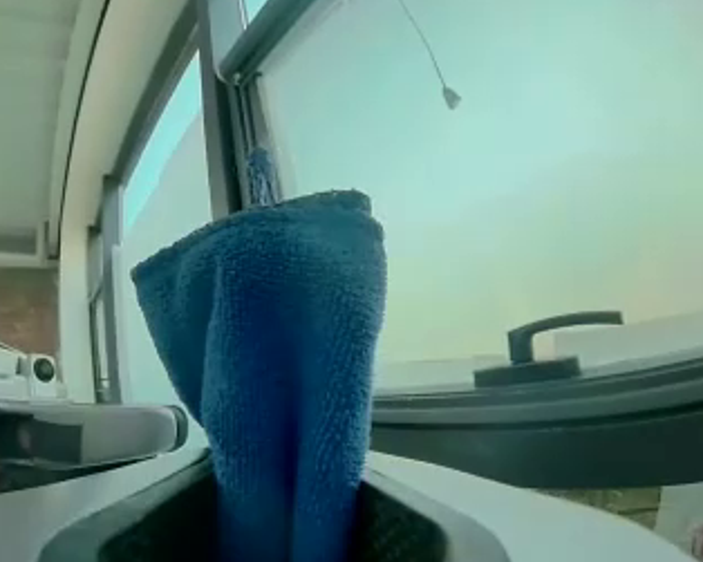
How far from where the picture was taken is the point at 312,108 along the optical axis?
648 mm

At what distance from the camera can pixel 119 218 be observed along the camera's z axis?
1.938 metres

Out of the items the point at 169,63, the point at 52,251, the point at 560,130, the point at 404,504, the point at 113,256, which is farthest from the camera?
the point at 52,251

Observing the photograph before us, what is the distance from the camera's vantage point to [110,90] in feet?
4.360

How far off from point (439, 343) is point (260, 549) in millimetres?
448

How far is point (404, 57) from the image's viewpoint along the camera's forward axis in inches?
19.96

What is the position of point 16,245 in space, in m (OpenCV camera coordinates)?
(-3.518, -0.398, 2.496)

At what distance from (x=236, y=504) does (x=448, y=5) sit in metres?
0.641

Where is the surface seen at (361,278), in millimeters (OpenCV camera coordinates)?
(2, -1, 78)

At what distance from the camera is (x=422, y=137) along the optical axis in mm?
499

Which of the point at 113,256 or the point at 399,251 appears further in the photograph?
the point at 113,256

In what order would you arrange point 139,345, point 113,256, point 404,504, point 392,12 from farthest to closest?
point 113,256 > point 139,345 > point 392,12 > point 404,504

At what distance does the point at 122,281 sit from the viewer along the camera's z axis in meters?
1.810

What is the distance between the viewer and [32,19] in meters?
0.938

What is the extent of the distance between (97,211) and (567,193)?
10.151 feet

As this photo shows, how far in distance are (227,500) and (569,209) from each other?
17.46 inches

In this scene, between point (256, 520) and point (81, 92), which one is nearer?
point (256, 520)

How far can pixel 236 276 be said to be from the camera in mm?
75

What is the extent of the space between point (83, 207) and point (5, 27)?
1563mm

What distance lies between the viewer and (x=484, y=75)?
0.429 metres

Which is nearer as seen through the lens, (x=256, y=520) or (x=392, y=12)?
(x=256, y=520)

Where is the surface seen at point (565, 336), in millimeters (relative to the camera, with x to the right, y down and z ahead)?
(254, 64, 379)

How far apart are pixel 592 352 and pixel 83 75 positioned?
87.29 inches
